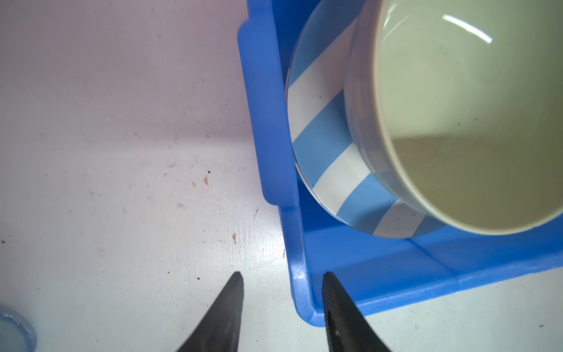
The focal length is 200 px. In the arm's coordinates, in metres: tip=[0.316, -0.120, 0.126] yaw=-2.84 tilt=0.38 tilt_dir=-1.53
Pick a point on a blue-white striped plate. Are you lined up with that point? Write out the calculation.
Blue-white striped plate: at (343, 186)
Spot straight below the gripper: (269, 213)
Error right in the picture ≈ 0.057 m
Error up in the picture ≈ 0.035 m
Picture right, in the arm's axes = (cos(yaw), sin(yaw)) = (cos(-2.84), sin(-2.84)) = (-0.955, -0.297)
Picture up, in the arm's axes = (-sin(yaw), cos(yaw)) = (0.297, -0.955)
Move = error right × picture right + error up × picture up = 0.057 × (-0.955, -0.297) + 0.035 × (0.297, -0.955) = (-0.044, -0.050) m
New position = tip + move = (0.316, -0.120) + (-0.044, -0.050) = (0.272, -0.170) m
Distance to move = √((-0.044)² + (-0.050)²) = 0.067 m
Lined up (within 0.02 m)? 0.067 ≥ 0.02, so no
